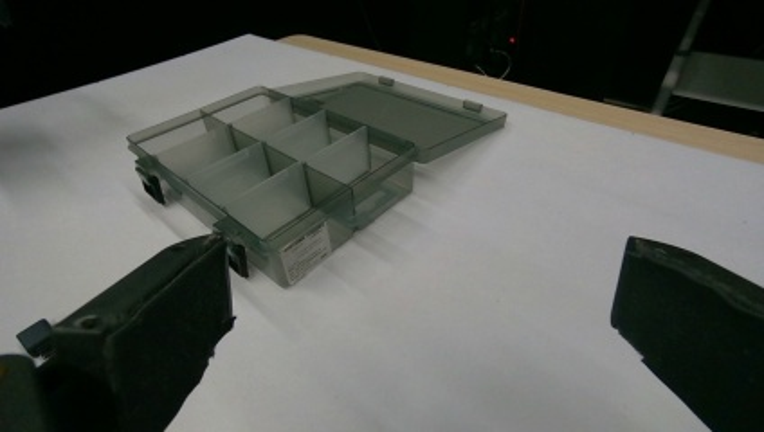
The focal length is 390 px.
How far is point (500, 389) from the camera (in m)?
0.180
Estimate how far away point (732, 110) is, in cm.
135.2
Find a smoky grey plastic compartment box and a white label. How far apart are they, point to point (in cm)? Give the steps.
Smoky grey plastic compartment box: pixel (271, 193), depth: about 25.7 cm
White label: pixel (309, 249), depth: about 23.5 cm
Difference in the image plane: about 4.5 cm
Depth difference = 25.7 - 23.5 = 2.2 cm
Straight-line distance = sqrt(difference in the image plane^2 + depth difference^2) = sqrt(4.5^2 + 2.2^2) = 5.0 cm
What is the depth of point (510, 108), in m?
0.401
